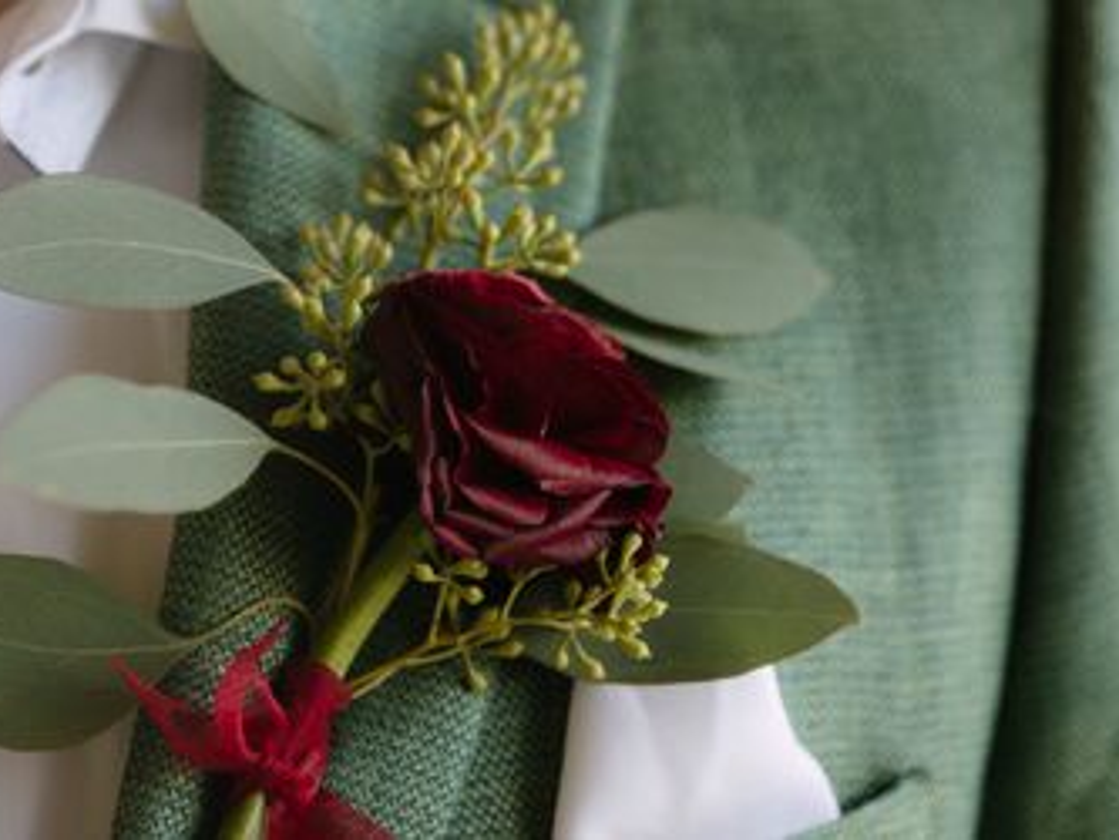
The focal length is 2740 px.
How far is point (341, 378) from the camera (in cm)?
39.7
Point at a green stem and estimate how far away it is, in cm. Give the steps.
Position in the image: (371, 596)
Edges: (327, 666), (418, 515)
Span in pixels = √((418 - 327)² + (666 - 515)²) = 176 px
Actual span ≈ 2.6 cm
Distance from the camera = focal length · actual span / span in pixels = 2740 · 2.6 / 176 = 40.5 cm
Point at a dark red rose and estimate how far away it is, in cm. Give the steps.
Position in the image: (519, 418)
Edges: (398, 283), (646, 535)
Span in pixels = √((646 - 398)² + (535 - 283)²) = 354 px
Actual span ≈ 4.9 cm
Distance from the camera = focal length · actual span / span in pixels = 2740 · 4.9 / 354 = 37.9 cm
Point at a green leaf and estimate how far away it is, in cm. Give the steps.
Position in the image: (720, 616)
Edges: (525, 653), (838, 589)
Span in pixels = √((838 - 525)² + (653 - 589)²) = 319 px
Actual span ≈ 4.6 cm
Distance from the camera = focal length · actual span / span in pixels = 2740 · 4.6 / 319 = 39.5 cm
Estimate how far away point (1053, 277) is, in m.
0.472
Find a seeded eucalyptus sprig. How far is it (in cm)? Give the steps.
Position in the image: (535, 609)
Edges: (354, 680), (660, 586)
Span in pixels = √((660 - 354)² + (680 - 586)²) = 320 px
Actual span ≈ 4.6 cm
Distance from the camera = focal length · actual span / span in pixels = 2740 · 4.6 / 320 = 39.4 cm
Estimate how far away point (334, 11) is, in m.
0.438
